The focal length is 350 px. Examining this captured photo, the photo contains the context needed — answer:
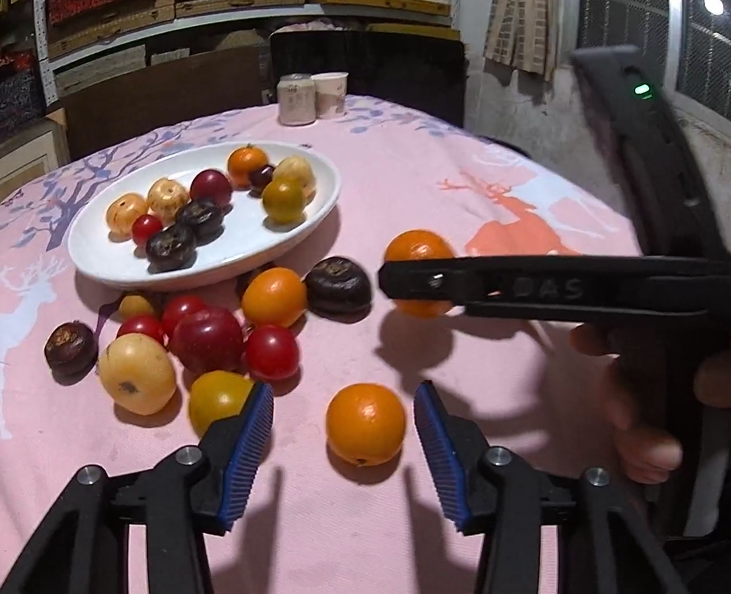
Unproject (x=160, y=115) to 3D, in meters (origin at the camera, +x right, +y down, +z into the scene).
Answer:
(-0.787, -0.719, 1.056)

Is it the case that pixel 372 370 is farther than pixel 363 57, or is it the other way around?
pixel 363 57

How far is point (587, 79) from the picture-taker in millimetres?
87

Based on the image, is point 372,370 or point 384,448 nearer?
point 384,448

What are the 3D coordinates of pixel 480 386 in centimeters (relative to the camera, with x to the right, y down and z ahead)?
(6.4, 4.9, 18.2)

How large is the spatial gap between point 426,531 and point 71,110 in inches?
61.79

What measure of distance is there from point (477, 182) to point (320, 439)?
34.2 centimetres

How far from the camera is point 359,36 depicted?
1173 mm

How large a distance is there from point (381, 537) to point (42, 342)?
0.266 metres

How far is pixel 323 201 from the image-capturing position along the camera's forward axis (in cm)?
28.5

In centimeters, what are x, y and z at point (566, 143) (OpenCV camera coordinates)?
(91.3, -68.4, 126.9)

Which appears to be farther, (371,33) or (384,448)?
(371,33)

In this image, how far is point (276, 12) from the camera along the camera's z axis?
105.0 centimetres

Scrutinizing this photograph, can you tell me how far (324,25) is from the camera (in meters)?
1.193

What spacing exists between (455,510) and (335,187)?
0.843 feet

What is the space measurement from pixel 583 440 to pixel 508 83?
1774mm

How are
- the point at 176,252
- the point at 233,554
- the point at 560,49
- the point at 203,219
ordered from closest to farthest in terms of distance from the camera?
the point at 233,554
the point at 176,252
the point at 203,219
the point at 560,49

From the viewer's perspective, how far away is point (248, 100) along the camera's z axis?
1.210 metres

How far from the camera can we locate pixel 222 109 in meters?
1.177

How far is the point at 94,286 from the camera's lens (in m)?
0.224

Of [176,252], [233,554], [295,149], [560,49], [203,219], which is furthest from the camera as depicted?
[560,49]

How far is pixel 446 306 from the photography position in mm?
175

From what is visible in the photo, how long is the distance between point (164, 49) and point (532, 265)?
1554 mm
